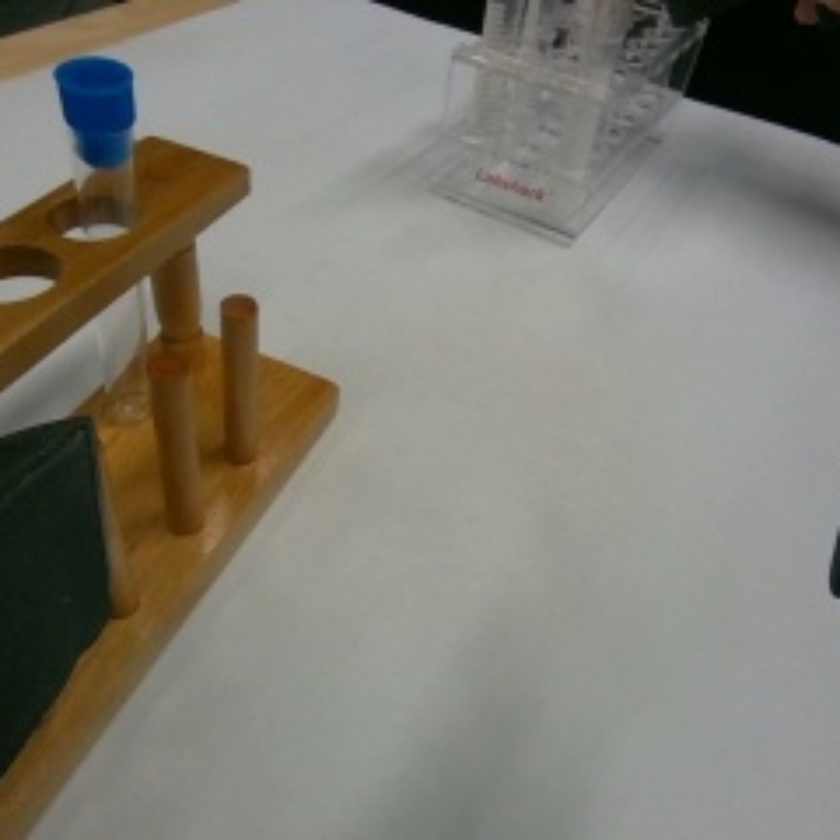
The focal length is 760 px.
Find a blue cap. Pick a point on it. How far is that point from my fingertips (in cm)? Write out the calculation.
Where the fingertips would meet: pixel (468, 464), depth ~ 11.2 cm
Blue cap: pixel (96, 96), depth ~ 16.0 cm
Forward = object depth - fingertip depth = 16.0 - 11.2 = 4.8 cm
Right of the fingertips ~ -7.5 cm
Down from the fingertips ~ -7.5 cm
Total distance = sqrt(forward**2 + right**2 + down**2) = sqrt(4.8**2 + (-7.5)**2 + (-7.5)**2) = 11.6 cm
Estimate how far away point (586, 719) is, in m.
0.200
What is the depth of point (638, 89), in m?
0.378
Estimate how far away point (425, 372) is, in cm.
29.3
